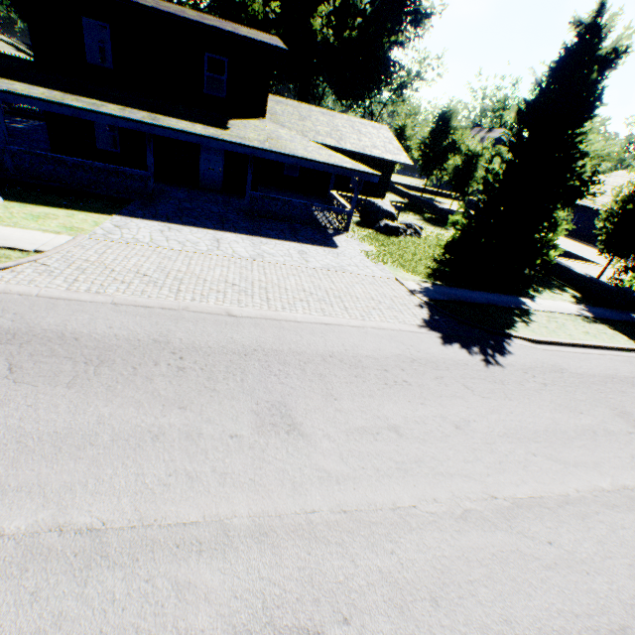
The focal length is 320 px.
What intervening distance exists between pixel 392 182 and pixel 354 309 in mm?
38901

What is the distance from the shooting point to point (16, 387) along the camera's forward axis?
175 inches

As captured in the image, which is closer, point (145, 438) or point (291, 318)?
point (145, 438)

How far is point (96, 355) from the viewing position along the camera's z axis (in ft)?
17.3

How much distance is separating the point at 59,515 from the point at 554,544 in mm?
5900

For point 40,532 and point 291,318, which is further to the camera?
point 291,318

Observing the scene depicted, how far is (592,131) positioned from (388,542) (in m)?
23.3

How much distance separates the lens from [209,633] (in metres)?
2.78

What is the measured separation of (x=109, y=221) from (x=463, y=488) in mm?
12191

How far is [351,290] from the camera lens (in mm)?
9758

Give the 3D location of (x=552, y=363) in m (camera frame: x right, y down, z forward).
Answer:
(6.31, 1.24, 8.53)

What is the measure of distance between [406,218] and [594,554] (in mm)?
22144

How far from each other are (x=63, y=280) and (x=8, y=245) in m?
2.14

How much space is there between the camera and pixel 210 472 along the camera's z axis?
4.00 meters

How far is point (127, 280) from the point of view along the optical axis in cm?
749

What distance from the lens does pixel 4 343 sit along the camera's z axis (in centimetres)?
507

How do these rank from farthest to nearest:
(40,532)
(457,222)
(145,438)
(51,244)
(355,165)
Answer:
(457,222) > (355,165) > (51,244) > (145,438) > (40,532)

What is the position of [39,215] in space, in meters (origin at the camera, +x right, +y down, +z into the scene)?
(-8.59, -3.14, 9.80)

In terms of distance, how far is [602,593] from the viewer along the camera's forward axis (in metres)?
3.76

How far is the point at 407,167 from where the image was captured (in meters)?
74.6

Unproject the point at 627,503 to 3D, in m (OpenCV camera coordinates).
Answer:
(4.87, 2.92, 4.98)

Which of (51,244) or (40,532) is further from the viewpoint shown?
(51,244)

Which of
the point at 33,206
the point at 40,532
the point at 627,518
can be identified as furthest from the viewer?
the point at 33,206
